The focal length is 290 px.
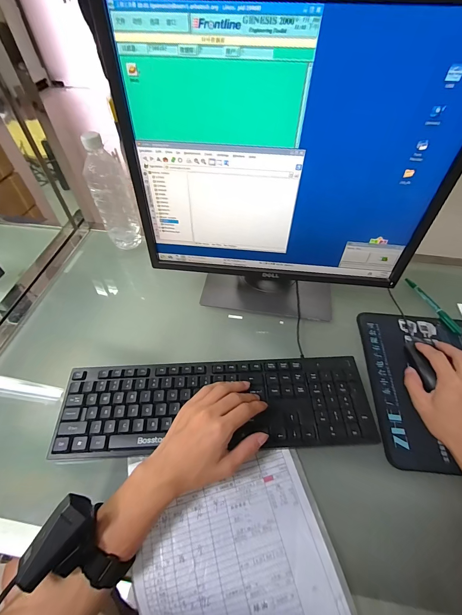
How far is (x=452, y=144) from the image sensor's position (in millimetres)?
317

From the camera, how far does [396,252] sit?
0.427 metres

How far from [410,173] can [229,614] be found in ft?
1.725

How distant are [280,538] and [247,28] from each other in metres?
0.530

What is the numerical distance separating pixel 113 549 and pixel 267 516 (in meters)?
0.170

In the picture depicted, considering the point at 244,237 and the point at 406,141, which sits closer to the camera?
the point at 406,141

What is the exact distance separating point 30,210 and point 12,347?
137.9 cm

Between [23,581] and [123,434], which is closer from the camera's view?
[23,581]

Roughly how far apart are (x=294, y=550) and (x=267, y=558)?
0.032 m

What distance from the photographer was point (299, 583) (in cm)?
30.2

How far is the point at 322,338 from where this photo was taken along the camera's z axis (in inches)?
19.57

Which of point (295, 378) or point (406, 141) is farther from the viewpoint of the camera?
point (295, 378)

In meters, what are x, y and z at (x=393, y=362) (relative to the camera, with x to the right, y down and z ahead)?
(0.264, 0.090, 0.464)

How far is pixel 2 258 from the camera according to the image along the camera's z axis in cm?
85.1

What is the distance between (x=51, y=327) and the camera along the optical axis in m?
0.552

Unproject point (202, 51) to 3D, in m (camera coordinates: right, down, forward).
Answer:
(-0.029, -0.257, 0.287)

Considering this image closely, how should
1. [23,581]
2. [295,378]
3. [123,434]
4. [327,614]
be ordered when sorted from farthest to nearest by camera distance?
[295,378]
[123,434]
[327,614]
[23,581]

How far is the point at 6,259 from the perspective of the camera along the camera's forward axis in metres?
0.869

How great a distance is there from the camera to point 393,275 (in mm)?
454

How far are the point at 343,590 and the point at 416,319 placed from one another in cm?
42.2

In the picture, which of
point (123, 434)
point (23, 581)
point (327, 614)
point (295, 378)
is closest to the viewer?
point (23, 581)

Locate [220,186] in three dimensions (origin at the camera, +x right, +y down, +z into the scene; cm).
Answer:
(-1.4, -16.3, 38.5)

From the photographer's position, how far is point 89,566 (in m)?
0.274
